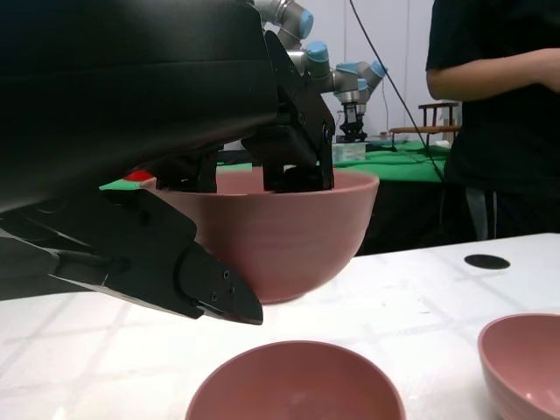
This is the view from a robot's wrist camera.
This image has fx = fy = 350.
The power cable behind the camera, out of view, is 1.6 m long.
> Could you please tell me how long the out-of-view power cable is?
1.6 m
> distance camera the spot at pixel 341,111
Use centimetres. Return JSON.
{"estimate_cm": 132.8}
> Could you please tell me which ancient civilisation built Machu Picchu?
The Inca
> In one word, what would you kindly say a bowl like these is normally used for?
Food
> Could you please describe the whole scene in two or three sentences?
A black gripper reaches in from the left beside a pink bowl, with two more pink bowls nearby on a white tabletop. In the background, a person in dark clothing stands on the right, and there are grey robot arms with blue caps near a green-covered table.
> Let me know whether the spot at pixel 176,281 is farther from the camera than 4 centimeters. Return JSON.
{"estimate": true}
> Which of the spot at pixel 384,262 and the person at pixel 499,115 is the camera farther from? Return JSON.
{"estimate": "person at pixel 499,115"}
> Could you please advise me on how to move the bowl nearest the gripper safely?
Grip the rim gently, keeping it level.
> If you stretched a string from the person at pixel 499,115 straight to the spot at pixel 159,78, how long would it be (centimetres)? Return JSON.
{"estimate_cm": 87.0}
